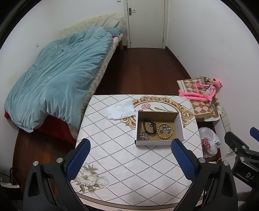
**ok so the crumpled white tissue at (x=120, y=109) and the open cardboard box at (x=180, y=128), which one is further away from the camera in this shot**
The crumpled white tissue.

**ok so pixel (x=135, y=91) and the table at (x=113, y=162), which one is further away from the camera in this shot**
Pixel (x=135, y=91).

**ok so the blue quilt at (x=56, y=78) and pixel (x=185, y=63), which one is further away from the camera in this shot**
Pixel (x=185, y=63).

**ok so the black watch at (x=149, y=128) and pixel (x=141, y=34), which one is further away from the camera in this shot**
Pixel (x=141, y=34).

**ok so pixel (x=188, y=99) and pixel (x=210, y=87), which one is further away from the camera in this shot**
Pixel (x=210, y=87).

